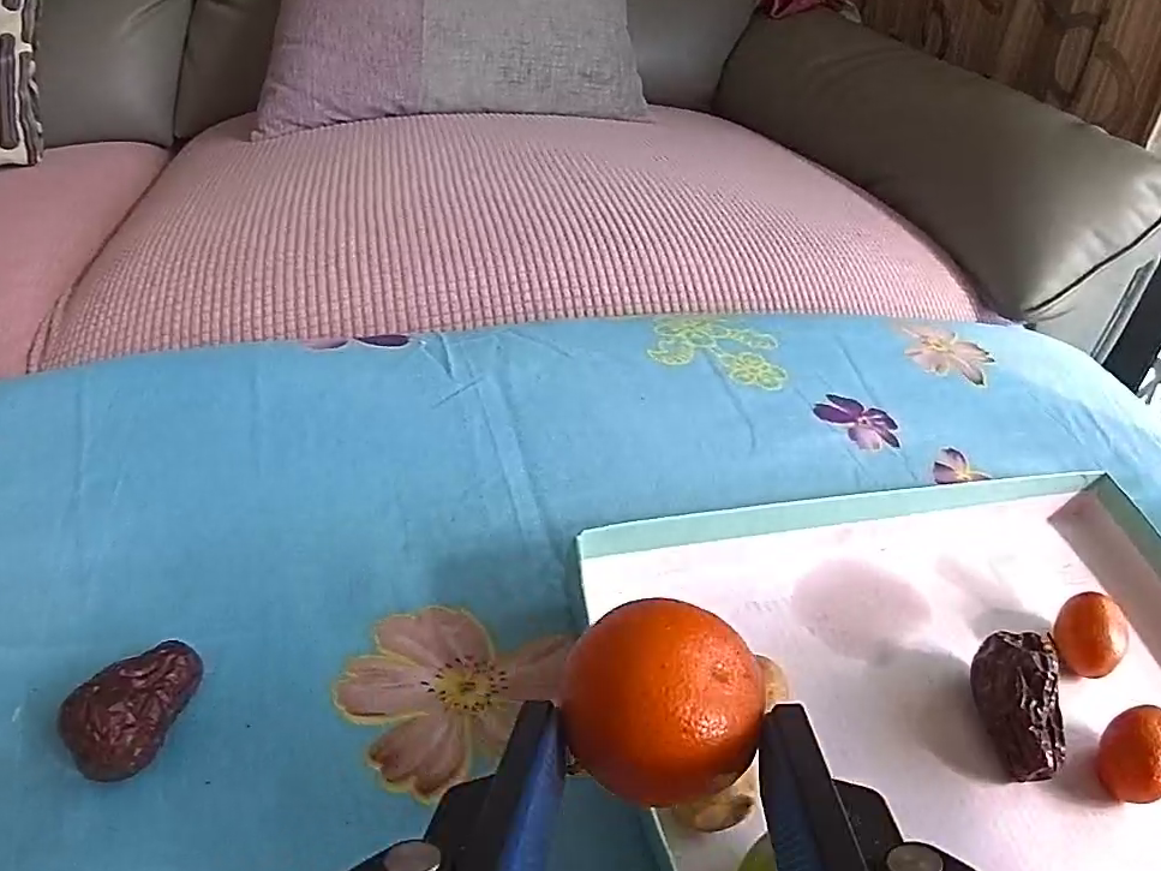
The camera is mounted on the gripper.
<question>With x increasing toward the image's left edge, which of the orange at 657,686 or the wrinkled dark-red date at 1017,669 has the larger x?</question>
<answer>the orange</answer>
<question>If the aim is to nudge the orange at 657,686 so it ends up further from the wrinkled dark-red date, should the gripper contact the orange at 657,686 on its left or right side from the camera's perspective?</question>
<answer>right</answer>
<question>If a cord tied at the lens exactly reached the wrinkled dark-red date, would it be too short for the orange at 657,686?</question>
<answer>no</answer>
